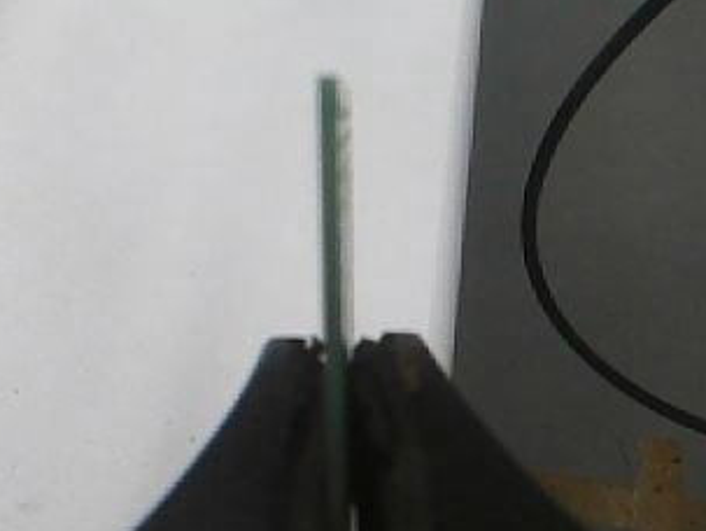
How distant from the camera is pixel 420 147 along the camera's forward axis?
1.289 feet

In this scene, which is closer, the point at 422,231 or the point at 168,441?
the point at 168,441

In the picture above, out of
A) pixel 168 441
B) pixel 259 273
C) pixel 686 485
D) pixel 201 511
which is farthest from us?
pixel 686 485

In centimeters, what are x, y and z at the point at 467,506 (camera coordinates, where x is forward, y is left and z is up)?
(8.5, -0.8, -1.7)

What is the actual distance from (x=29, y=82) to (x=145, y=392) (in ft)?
0.429

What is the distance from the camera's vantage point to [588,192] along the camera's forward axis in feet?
4.235

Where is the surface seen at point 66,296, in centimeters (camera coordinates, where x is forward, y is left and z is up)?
(35.8, 8.9, -1.0)

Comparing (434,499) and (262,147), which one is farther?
(262,147)

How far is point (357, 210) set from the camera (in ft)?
1.245

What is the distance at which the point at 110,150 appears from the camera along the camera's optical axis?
0.389 m

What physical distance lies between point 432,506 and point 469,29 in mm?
356

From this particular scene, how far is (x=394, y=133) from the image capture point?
0.396 meters

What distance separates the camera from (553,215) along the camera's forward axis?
1.274 metres

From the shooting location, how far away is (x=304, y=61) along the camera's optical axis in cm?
41.3

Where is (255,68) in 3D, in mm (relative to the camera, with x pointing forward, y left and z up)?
(410, 36, 72)

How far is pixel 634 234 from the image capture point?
1263mm

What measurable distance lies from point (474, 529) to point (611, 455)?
42.14 inches

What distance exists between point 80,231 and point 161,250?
0.091ft

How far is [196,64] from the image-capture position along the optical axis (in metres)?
0.410

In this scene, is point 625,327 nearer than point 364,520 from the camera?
No

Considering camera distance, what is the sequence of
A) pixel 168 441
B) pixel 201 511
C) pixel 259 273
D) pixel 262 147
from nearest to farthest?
1. pixel 201 511
2. pixel 168 441
3. pixel 259 273
4. pixel 262 147

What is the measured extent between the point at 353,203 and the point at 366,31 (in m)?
0.079
